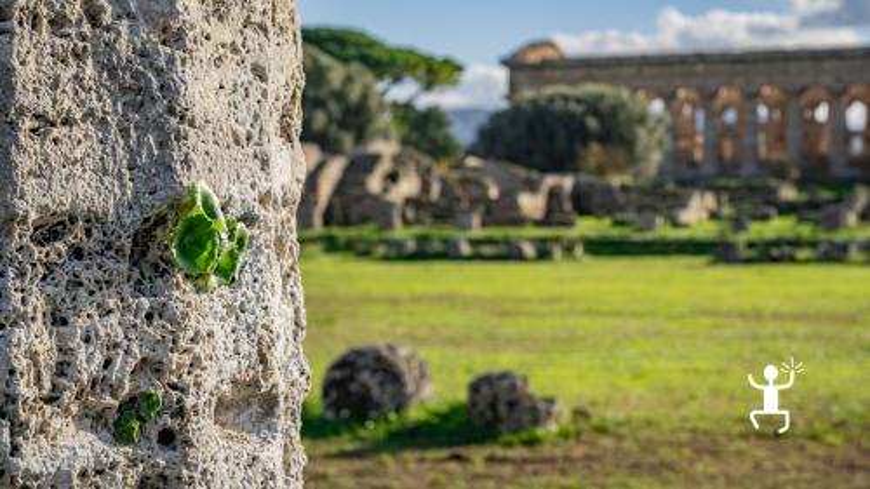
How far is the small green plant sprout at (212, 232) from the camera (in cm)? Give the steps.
Edges: (205, 183), (205, 289)
Physical size: about 14.3 cm
Size in the image = 289 - 183 = 106 px
Focal length: about 1660 px
Depth = focal length * physical size / size in the image = 1660 * 14.3 / 106 = 223.9 cm
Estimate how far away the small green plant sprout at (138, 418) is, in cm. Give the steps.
Edges: (157, 391), (115, 439)
Physical size: about 8.5 cm
Size in the image = sqrt((157 - 115)^2 + (439 - 391)^2) = 64 px
Depth = focal length * physical size / size in the image = 1660 * 8.5 / 64 = 220.5 cm
